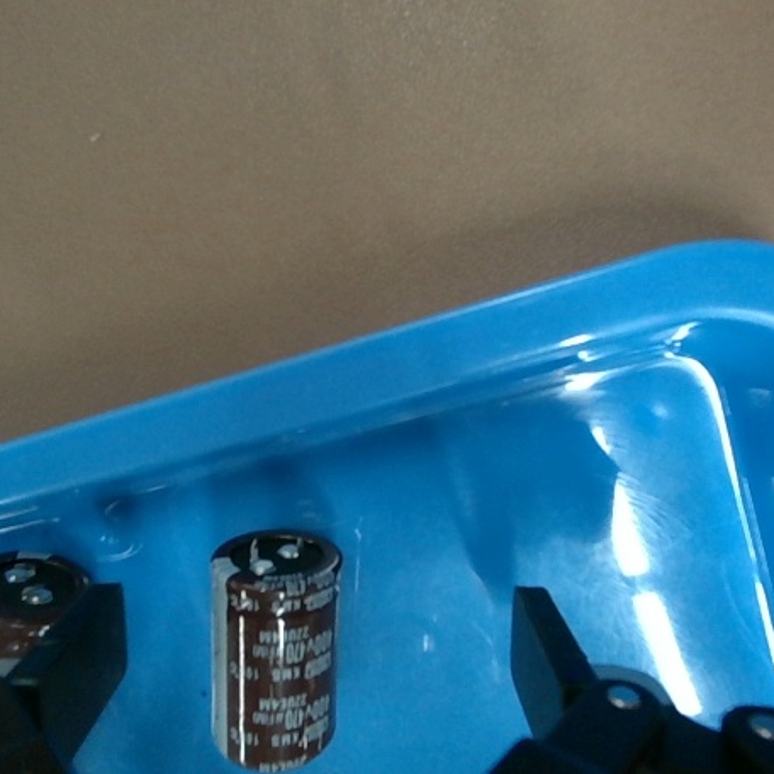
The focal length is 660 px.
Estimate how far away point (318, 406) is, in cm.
12.8
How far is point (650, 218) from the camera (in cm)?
14.3
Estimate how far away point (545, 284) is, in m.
0.118
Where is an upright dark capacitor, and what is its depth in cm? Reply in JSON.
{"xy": [275, 639], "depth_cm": 13.8}
